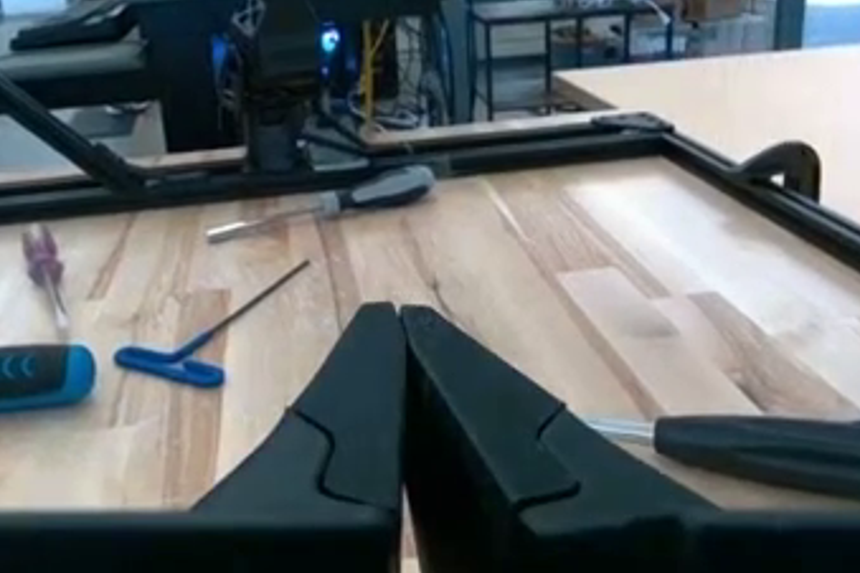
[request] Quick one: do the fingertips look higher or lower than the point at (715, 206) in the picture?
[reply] In the picture, the fingertips appear lower than the point at (715, 206).
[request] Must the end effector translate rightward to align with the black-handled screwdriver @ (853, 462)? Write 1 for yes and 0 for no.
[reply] 1
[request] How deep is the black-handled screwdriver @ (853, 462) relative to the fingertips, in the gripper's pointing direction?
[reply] 16.8 cm more.
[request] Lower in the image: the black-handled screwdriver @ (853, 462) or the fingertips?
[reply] In the image, the black-handled screwdriver @ (853, 462) appears lower than the fingertips.
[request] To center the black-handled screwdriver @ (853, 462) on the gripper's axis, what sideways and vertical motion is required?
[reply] Move 19.6 cm to the right and 15.1 cm down.
